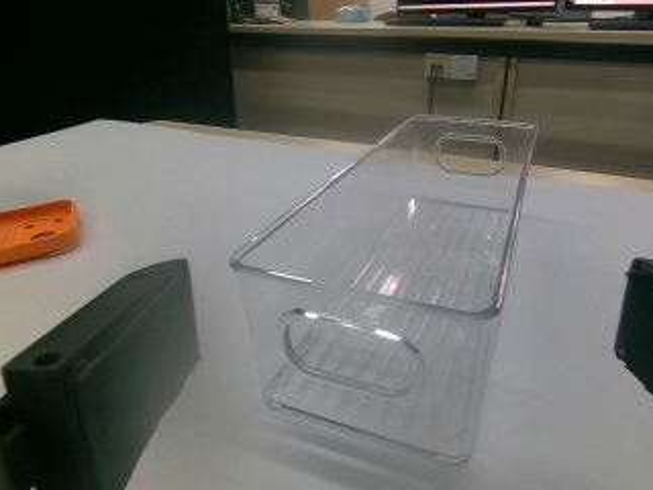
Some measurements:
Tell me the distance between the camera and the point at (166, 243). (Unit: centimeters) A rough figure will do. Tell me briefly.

I'd estimate 34 cm.

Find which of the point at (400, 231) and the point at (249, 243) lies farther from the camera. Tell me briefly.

I think the point at (400, 231).

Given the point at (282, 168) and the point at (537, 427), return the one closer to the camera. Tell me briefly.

The point at (537, 427), I think.

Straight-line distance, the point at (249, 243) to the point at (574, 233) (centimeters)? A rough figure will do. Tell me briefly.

26 cm

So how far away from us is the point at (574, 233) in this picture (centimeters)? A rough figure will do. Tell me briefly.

32 cm, roughly.

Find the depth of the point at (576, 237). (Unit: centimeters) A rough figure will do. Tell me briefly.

About 32 cm from the camera.

